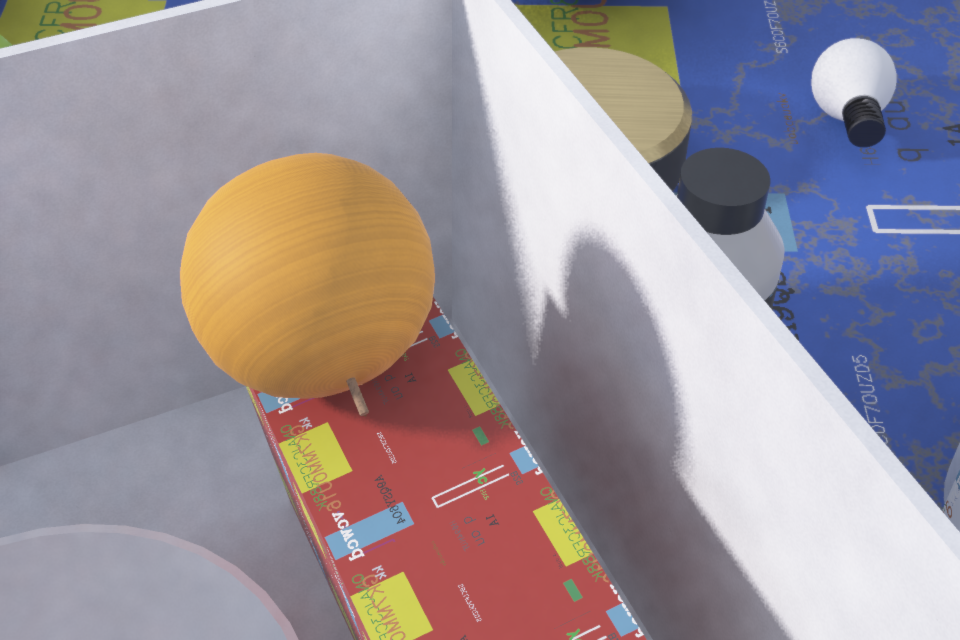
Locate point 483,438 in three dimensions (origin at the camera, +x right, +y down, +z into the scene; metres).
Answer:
(0.001, 0.032, 0.382)

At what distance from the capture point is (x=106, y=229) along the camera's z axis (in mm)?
453

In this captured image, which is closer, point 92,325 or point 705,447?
point 705,447

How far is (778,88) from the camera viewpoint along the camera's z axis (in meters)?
0.67

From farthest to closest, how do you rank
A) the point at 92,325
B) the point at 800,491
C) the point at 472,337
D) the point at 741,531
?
the point at 472,337 > the point at 92,325 > the point at 741,531 > the point at 800,491

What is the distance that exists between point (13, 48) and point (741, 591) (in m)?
0.26

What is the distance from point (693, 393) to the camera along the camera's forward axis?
0.37 metres

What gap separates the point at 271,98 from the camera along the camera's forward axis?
44.6cm

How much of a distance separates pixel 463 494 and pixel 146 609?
0.13 metres

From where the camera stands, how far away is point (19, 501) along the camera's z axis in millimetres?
494

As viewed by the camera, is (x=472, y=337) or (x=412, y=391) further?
(x=472, y=337)

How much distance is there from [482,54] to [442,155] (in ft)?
0.20

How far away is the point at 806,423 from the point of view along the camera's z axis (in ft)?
1.06

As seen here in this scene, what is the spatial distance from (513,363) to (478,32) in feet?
0.41

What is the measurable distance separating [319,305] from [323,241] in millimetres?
16

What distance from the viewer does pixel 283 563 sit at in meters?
0.48

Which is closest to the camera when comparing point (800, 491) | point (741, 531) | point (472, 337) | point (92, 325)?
point (800, 491)

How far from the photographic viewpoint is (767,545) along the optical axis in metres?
0.36

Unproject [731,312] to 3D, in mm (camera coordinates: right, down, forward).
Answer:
(61, -2, 341)

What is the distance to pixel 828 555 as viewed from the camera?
0.33 metres

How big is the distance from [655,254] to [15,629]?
0.24m

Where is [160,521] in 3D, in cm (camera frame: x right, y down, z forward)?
(-11.1, 7.0, 48.9)

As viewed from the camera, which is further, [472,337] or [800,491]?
[472,337]
